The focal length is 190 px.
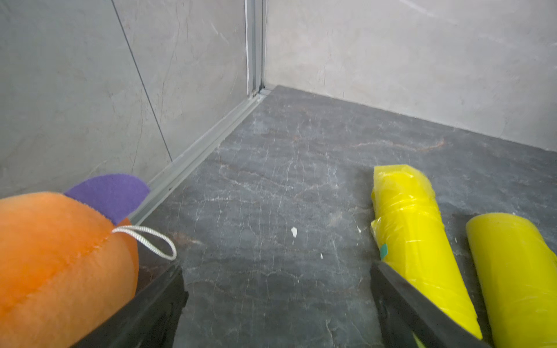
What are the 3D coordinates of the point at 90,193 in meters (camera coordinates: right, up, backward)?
(-0.111, -0.015, -0.115)

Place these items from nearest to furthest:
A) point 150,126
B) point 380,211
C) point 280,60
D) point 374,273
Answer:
point 374,273, point 380,211, point 150,126, point 280,60

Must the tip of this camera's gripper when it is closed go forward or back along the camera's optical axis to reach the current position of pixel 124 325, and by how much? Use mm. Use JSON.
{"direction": "back", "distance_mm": 31}

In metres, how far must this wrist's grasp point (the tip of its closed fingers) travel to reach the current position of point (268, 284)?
0.085

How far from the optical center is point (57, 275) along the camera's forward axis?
0.088 metres

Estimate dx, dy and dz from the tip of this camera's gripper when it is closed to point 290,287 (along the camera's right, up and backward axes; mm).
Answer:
(11, -46, -71)

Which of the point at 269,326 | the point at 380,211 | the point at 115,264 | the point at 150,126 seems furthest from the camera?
the point at 150,126

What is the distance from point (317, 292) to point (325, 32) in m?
0.445

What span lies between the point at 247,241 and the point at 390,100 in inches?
16.35

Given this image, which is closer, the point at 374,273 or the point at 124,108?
the point at 374,273

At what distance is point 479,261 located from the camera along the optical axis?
17.1 cm

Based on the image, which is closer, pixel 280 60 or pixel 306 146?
pixel 306 146

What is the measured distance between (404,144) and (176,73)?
1.239ft

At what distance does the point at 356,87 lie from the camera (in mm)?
439

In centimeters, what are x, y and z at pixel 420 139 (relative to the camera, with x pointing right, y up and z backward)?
(25.0, 4.4, -34.1)

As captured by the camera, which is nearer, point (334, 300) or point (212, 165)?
point (334, 300)

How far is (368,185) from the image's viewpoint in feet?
0.838

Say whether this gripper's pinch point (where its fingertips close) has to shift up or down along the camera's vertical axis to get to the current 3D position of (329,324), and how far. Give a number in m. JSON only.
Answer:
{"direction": "down", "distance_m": 0.063}

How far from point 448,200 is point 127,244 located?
0.332 m

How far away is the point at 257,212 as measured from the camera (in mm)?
217

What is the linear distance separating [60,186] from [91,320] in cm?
17.0

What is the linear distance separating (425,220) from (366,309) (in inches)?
3.35

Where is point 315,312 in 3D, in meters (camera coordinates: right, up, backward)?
(0.030, -0.109, -0.155)

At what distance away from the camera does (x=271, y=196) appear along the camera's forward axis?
233mm

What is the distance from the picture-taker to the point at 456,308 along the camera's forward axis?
0.408 ft

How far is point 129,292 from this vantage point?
12.2 cm

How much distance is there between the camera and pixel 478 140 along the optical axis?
35.2cm
